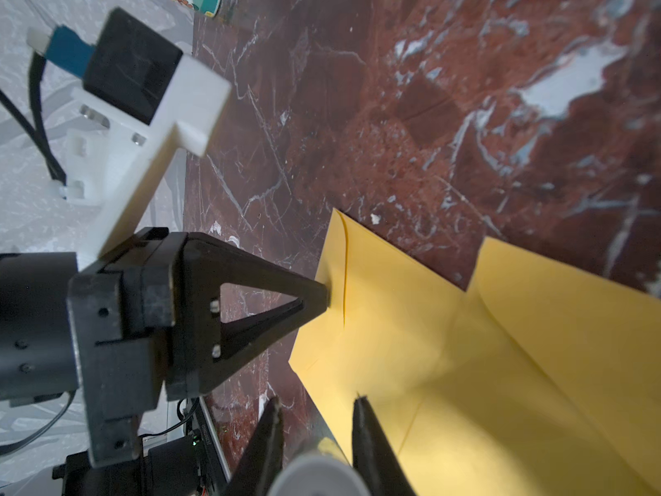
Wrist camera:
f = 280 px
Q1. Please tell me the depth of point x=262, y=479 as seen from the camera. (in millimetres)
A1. 60 mm

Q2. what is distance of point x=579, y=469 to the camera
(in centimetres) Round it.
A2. 8 cm

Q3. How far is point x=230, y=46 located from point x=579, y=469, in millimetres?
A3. 402 mm

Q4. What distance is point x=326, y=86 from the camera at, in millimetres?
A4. 174 mm

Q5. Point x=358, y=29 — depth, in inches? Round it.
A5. 6 in

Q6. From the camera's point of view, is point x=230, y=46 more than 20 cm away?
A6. Yes

